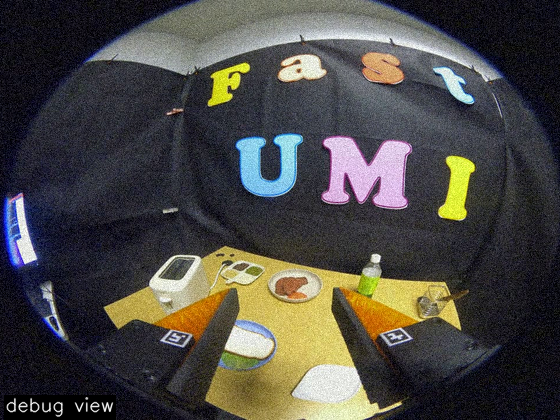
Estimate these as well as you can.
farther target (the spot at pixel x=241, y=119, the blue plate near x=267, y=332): the spot at pixel x=241, y=119
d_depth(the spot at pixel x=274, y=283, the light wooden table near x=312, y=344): 285 millimetres
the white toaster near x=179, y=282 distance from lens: 423 millimetres
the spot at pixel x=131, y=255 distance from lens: 829 millimetres
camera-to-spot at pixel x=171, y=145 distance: 1004 millimetres
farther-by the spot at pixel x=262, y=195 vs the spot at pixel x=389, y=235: 197 millimetres
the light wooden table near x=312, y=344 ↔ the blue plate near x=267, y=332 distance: 128 millimetres
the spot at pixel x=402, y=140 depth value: 575 millimetres
